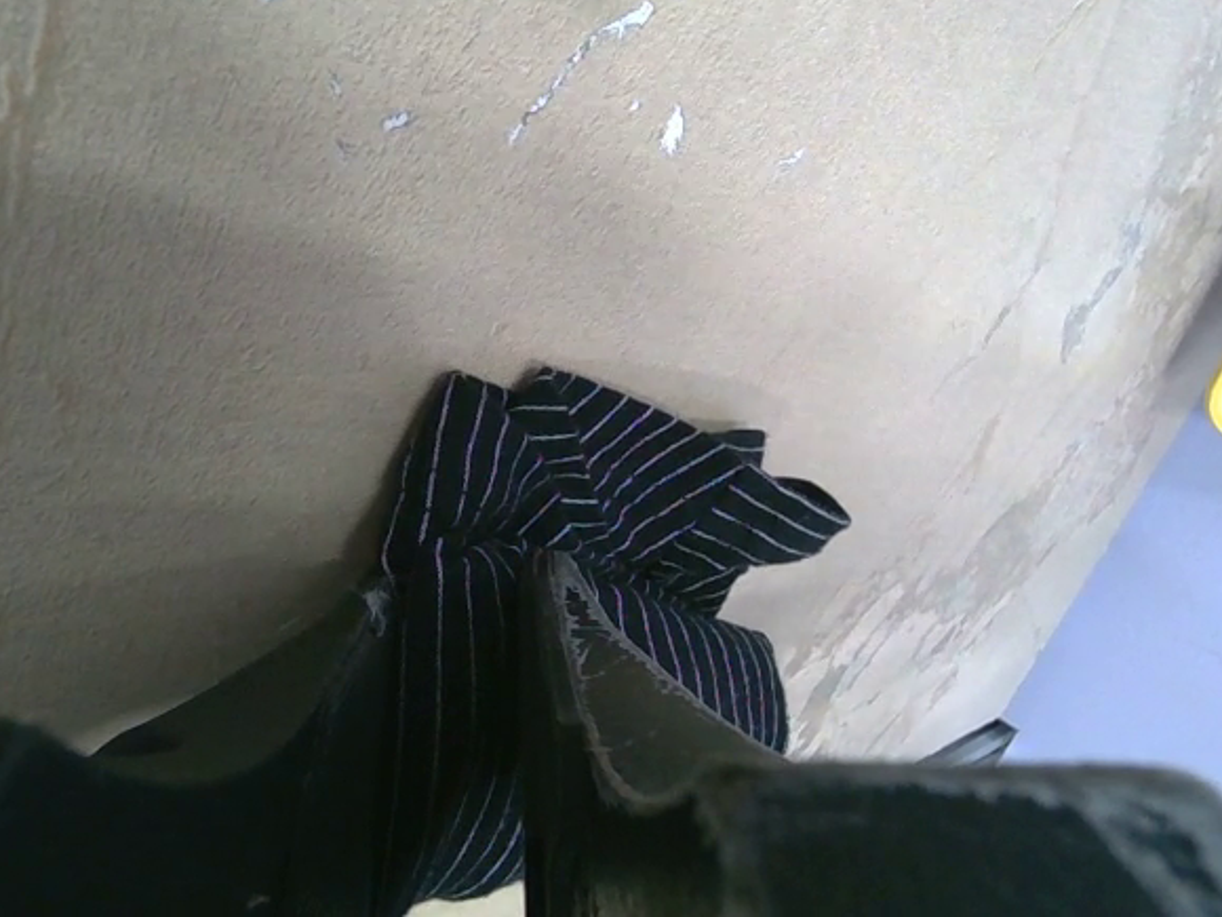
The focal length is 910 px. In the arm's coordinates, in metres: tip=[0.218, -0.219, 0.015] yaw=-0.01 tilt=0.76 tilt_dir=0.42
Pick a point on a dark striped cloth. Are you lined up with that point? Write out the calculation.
Dark striped cloth: pixel (555, 464)
Where the gripper would land if lowered vertically: (479, 572)
Error right in the image ~ 0.019 m
Error up in the image ~ 0.012 m
Image right, in the arm's axes = (cos(yaw), sin(yaw)) = (cos(-0.01), sin(-0.01)) = (1.000, -0.010)
Image up, in the arm's axes = (-sin(yaw), cos(yaw)) = (0.010, 1.000)
Move = error right * image right + error up * image up = 0.019 * (1.000, -0.010) + 0.012 * (0.010, 1.000) = (0.019, 0.012) m
Target = tip + move = (0.218, -0.219) + (0.019, 0.012) = (0.237, -0.207) m
Distance to move = sqrt(0.019**2 + 0.012**2) = 0.022 m
Lined up (within 0.02 m)? 0.022 >= 0.02, so no
